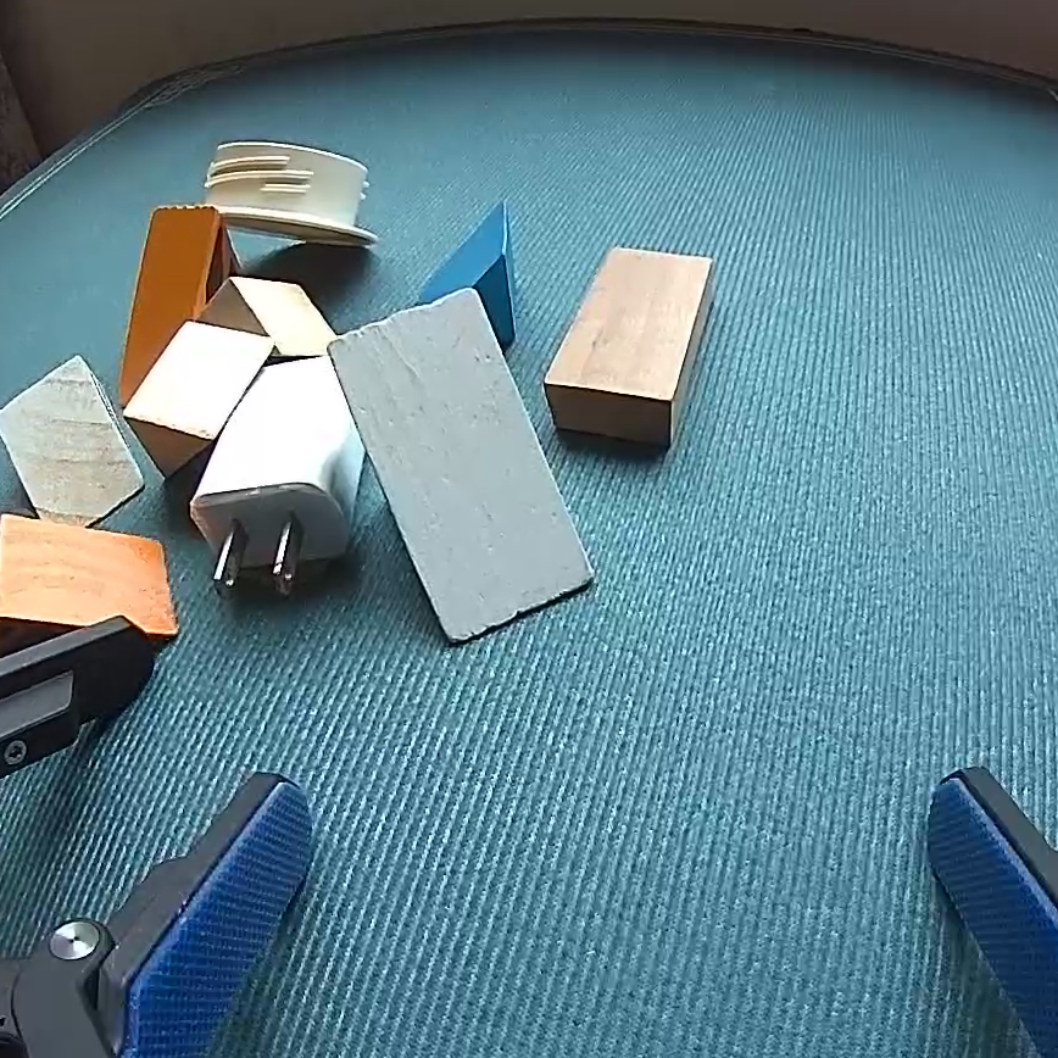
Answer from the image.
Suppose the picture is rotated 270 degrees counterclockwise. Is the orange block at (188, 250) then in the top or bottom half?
top
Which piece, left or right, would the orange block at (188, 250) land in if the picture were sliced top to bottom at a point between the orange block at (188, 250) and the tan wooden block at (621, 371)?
left
